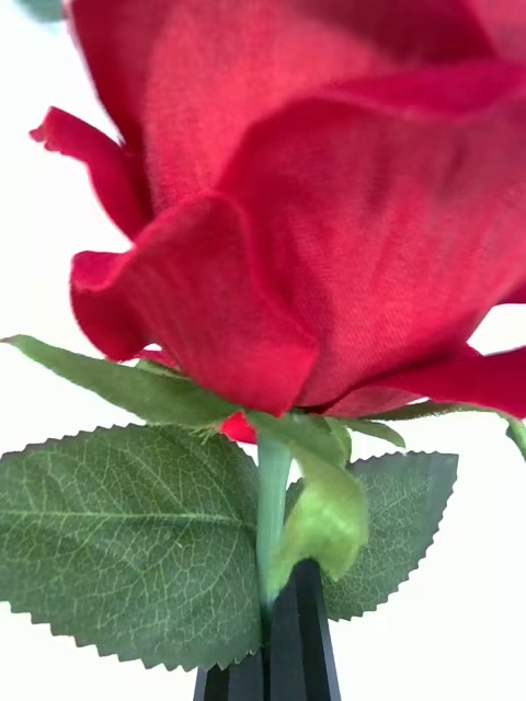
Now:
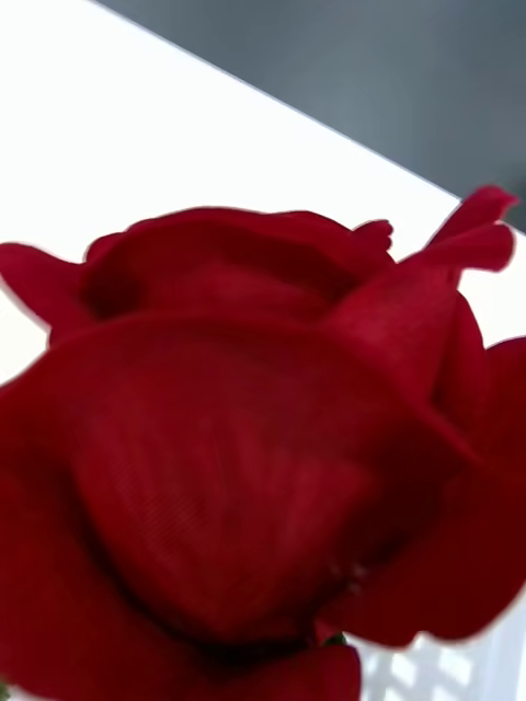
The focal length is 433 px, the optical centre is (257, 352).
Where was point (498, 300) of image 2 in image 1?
out of view
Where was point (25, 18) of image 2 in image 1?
out of view
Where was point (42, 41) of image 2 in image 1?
out of view
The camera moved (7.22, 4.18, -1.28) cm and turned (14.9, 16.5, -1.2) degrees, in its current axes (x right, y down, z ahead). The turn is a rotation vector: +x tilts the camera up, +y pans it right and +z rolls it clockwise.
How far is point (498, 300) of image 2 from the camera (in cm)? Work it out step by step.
Same point in image 1: out of view, so can't triangulate
Depth ≈ 42.3 cm
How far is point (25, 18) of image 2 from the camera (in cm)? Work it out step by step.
Same point in image 1: out of view, so can't triangulate
Depth ≈ 29.2 cm
